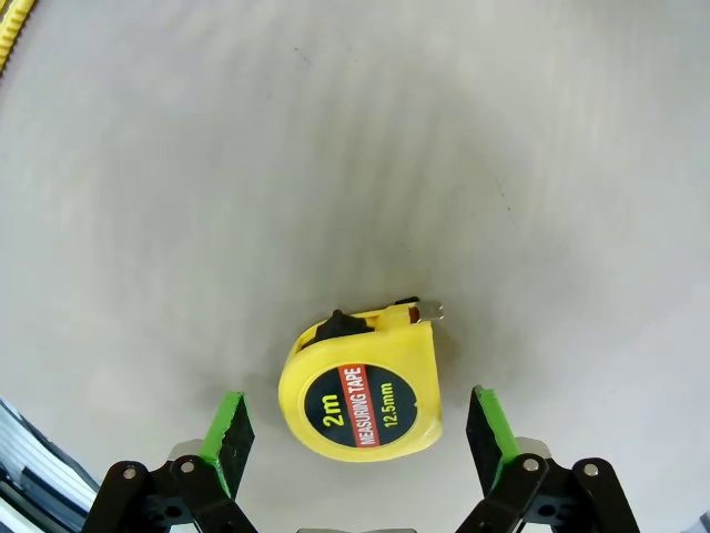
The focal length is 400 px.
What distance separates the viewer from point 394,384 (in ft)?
0.431

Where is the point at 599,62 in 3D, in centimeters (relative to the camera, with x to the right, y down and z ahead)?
(8.5, -7.4, 10.7)

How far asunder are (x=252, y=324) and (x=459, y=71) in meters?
0.115

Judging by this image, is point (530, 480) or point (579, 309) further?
point (579, 309)

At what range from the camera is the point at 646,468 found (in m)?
0.189

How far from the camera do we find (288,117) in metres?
0.119

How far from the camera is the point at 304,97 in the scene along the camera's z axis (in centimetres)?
11.7

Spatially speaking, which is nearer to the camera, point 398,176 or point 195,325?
point 398,176

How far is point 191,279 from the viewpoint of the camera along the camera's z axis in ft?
0.465

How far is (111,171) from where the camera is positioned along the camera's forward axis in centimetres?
12.6

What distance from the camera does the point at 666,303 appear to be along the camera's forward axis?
143 millimetres

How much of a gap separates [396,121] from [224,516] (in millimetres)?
118

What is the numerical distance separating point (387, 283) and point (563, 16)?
0.113m

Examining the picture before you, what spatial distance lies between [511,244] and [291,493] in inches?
6.39

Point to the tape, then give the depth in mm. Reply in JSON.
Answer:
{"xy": [363, 391], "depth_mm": 133}

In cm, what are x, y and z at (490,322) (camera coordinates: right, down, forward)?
(5.2, 1.8, 14.7)

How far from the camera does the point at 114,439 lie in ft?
0.591

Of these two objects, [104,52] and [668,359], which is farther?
[668,359]
